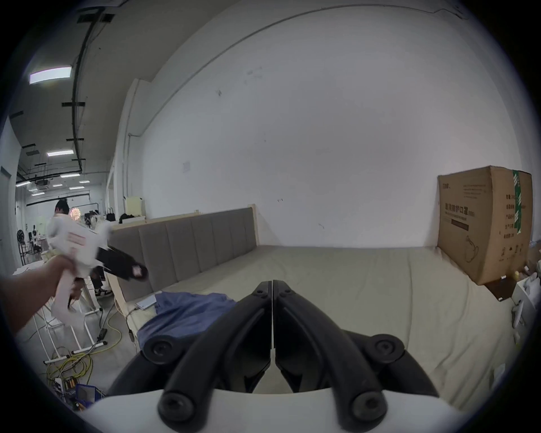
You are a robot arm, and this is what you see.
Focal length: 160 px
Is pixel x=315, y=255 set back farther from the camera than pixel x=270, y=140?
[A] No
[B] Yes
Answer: [A] No
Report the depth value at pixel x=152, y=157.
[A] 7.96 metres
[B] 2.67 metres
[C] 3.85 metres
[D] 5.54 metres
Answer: [B] 2.67 metres
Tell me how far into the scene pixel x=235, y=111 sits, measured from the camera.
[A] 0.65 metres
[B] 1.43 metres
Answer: [B] 1.43 metres
